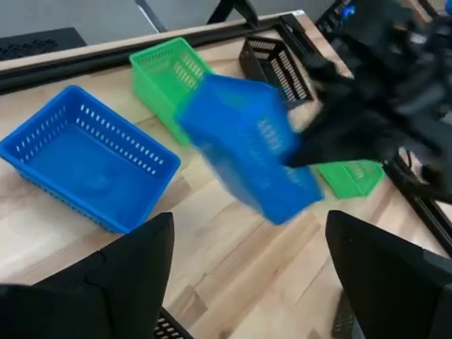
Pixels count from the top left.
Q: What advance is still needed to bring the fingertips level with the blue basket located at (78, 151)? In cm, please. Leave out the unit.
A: 27.2
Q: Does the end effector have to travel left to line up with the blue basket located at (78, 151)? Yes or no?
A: Yes.
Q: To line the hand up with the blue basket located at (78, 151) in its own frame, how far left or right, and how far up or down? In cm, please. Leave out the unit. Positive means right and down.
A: [-19.2, 5.0]
